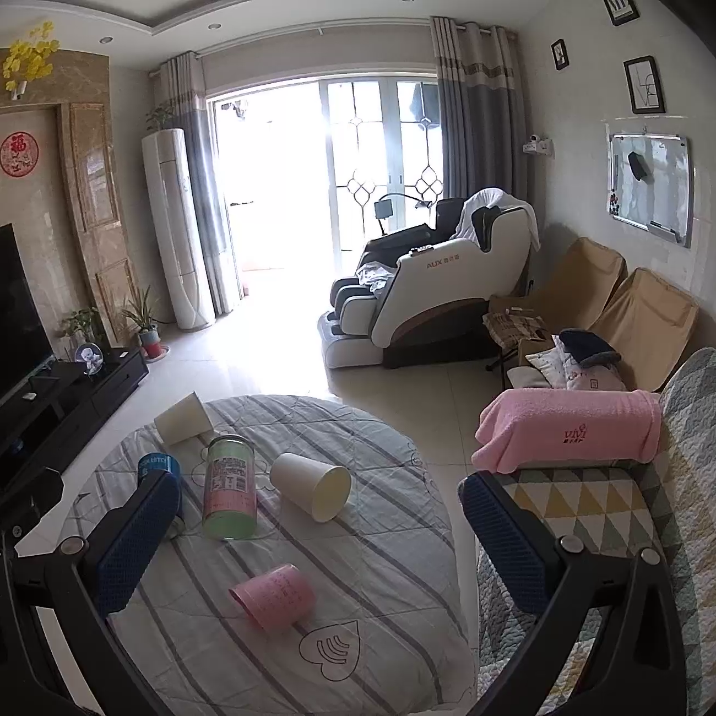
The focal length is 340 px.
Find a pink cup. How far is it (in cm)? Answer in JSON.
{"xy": [272, 603], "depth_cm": 26.4}
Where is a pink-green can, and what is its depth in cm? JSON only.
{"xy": [229, 488], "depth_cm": 38.0}
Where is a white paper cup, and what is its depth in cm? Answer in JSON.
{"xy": [311, 486], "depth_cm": 37.5}
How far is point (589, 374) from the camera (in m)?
0.948
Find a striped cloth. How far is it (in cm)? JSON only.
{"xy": [379, 551], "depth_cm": 35.6}
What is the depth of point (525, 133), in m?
1.710
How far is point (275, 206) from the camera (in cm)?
304.1
